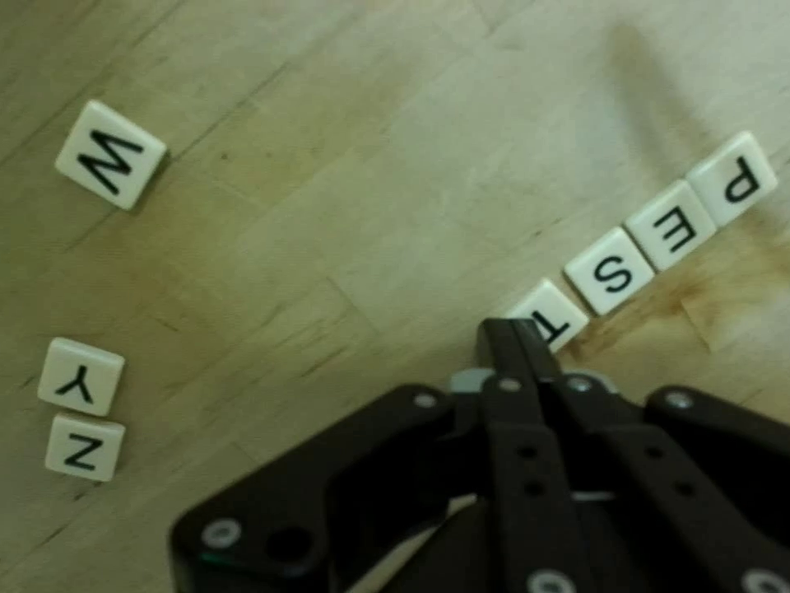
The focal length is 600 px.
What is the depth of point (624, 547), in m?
0.086
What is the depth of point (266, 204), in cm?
15.2
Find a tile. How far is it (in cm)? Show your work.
Pixel: (109, 157)
Edges: (90, 189), (130, 121)
Size in the image = √((130 − 90)² + (189 − 121)²) = 79 px
Actual size ≈ 1.9 cm
Depth = focal length × actual size ÷ size in the image = 600 × 1.9 ÷ 79 = 14.4 cm
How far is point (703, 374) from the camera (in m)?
0.187
